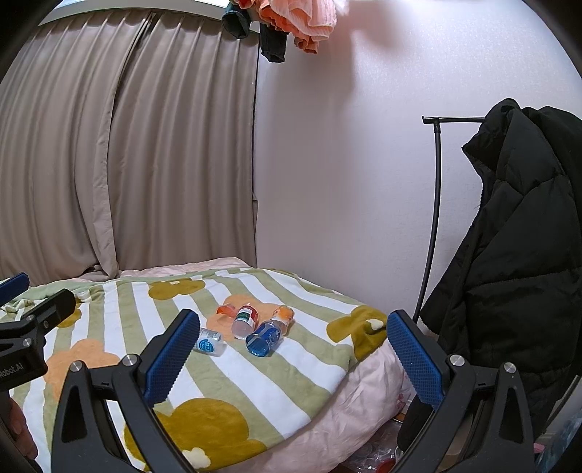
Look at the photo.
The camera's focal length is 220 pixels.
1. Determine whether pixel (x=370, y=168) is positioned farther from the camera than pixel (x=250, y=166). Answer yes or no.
No.
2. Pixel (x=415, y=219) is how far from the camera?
741mm.
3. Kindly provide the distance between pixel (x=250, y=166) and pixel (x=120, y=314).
1196mm.
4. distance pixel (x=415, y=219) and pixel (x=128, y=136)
1478mm.
